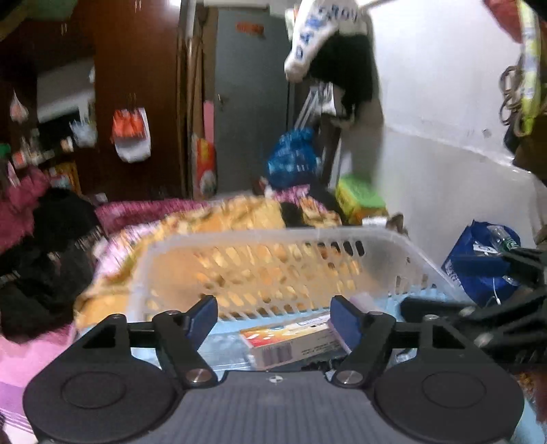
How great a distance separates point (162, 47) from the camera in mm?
1442

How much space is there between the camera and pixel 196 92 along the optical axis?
78.47 inches

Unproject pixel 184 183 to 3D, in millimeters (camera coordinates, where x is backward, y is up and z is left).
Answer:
(-2158, 541, 808)

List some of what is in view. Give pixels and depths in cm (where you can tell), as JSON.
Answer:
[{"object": "blue bag", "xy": [482, 288], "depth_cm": 47.5}, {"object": "orange patterned blanket", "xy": [246, 212], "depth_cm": 107.7}, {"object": "translucent white slotted basket", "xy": [260, 263]}, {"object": "wooden wardrobe", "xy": [137, 85], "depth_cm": 155.8}]

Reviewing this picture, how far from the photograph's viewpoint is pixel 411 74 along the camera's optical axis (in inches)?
29.86

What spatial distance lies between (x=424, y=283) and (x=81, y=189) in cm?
254.8

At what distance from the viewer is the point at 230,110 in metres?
2.131

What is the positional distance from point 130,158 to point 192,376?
2220 mm

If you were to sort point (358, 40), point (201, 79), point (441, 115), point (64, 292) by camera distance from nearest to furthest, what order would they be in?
point (64, 292)
point (441, 115)
point (358, 40)
point (201, 79)

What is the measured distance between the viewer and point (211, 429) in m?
0.045

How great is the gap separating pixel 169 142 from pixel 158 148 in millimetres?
104

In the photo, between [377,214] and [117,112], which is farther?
[117,112]

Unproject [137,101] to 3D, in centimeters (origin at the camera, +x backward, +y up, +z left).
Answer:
(-163.1, 116.1, 111.8)

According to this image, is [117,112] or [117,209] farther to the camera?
[117,112]

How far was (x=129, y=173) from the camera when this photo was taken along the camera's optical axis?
1.910 meters

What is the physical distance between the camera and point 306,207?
1.138 metres

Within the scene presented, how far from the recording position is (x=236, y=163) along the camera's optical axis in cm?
240.4

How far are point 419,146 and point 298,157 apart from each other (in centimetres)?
73.5
